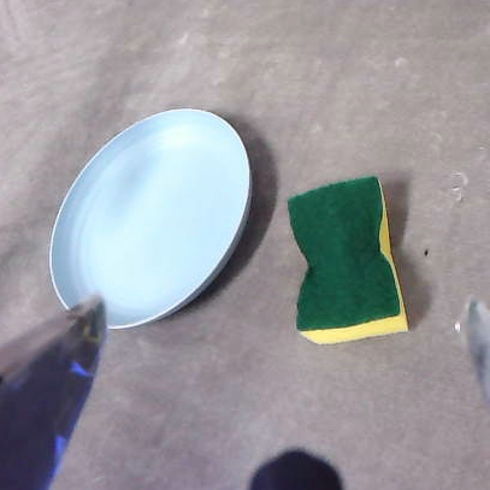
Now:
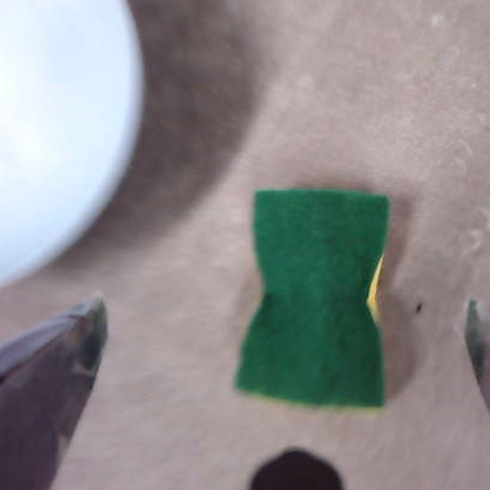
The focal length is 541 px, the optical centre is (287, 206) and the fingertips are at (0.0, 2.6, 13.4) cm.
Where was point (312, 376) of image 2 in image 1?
[346, 303]
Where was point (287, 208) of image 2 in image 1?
[308, 203]
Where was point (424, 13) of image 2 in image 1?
[389, 60]
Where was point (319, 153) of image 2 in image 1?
[334, 171]
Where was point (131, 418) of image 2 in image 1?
[241, 383]
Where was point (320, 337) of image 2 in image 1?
[347, 277]
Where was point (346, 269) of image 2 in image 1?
[357, 229]
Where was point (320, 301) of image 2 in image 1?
[343, 254]
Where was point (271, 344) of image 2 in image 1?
[315, 292]
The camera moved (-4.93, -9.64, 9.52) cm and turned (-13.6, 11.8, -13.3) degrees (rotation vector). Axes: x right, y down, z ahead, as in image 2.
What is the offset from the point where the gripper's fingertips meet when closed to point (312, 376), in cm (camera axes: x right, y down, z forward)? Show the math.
Match in image 1: (346, 303)
Lens distortion: small
With the camera's turn undone = (346, 303) rotated by (13.6, -11.8, 13.3) degrees = (226, 172)
Parallax in y = 172 - 376 = -204 px
Pixels from centre = 172 - 206 = -34 px
Depth = (focal length * move down - pixels from centre * move ahead) / parallax = (541 * (-9.64) - (-34) * 9.52) / (-204) = (-5215.24 - (-323.68)) / (-204) = -4891.56 / (-204) = 24.0 cm
Right of the camera = (x - centre x) * depth / focal length = (312 - 287) * 24.0 / 541 = 1.1 cm
Down from the camera = (y - centre y) * depth / focal length = (376 - 206) * 24.0 / 541 = 7.5 cm
Offset = (right, down, depth) - fingertips = (1.1, 7.5, 24.0) - (0.0, 2.6, 13.4) = (1.1, 4.9, 10.6) cm
Between the fingers? no
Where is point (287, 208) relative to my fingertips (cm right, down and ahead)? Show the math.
Match in image 1: (308, 203)
Lens distortion: small
With the camera's turn undone = (308, 203) rotated by (13.6, -11.8, 13.3) degrees = (211, 64)
Parallax in y = 64 - 208 = -144 px
Pixels from centre = 64 - 206 = -142 px
Depth = (focal length * move down - pixels from centre * move ahead) / parallax = (541 * (-9.64) - (-142) * 9.52) / (-144) = (-5215.24 - (-1351.84)) / (-144) = -3863.4 / (-144) = 26.8 cm
Right of the camera = (x - centre x) * depth / focal length = (287 - 287) * 26.8 / 541 = 0.0 cm
Down from the camera = (y - centre y) * depth / focal length = (208 - 206) * 26.8 / 541 = 0.1 cm
Offset = (right, down, depth) - fingertips = (0.0, 0.1, 26.8) - (0.0, 2.6, 13.4) = (0.0, -2.5, 13.4) cm
Between the fingers? no
